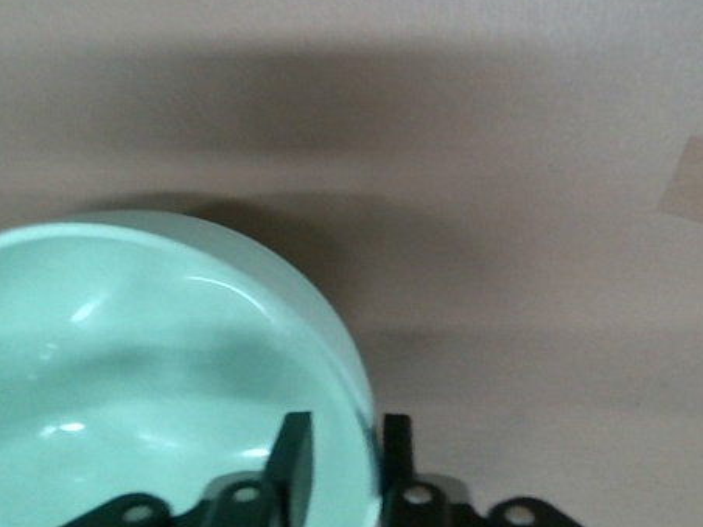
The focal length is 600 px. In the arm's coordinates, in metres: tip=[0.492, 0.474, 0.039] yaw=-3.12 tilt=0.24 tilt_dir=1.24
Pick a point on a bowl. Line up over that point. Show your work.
Bowl: pixel (90, 359)
Spot straight below the gripper: (367, 362)
Offset right in the image ~ -0.091 m
Offset up in the image ~ 0.005 m
Image right, in the arm's axes = (cos(yaw), sin(yaw)) = (cos(-3.12), sin(-3.12)) = (-1.000, -0.022)
Image up, in the arm's axes = (-sin(yaw), cos(yaw)) = (0.022, -1.000)
Move = offset right * image right + offset up * image up = -0.091 * (-1.000, -0.022) + 0.005 * (0.022, -1.000) = (0.091, -0.003) m
Goal = tip + move = (0.492, 0.474) + (0.091, -0.003) = (0.583, 0.471) m
Length of the move = sqrt(0.091**2 + (-0.003)**2) = 0.091 m
Lined up already (within 0.02 m)? 0.091 >= 0.02, so no
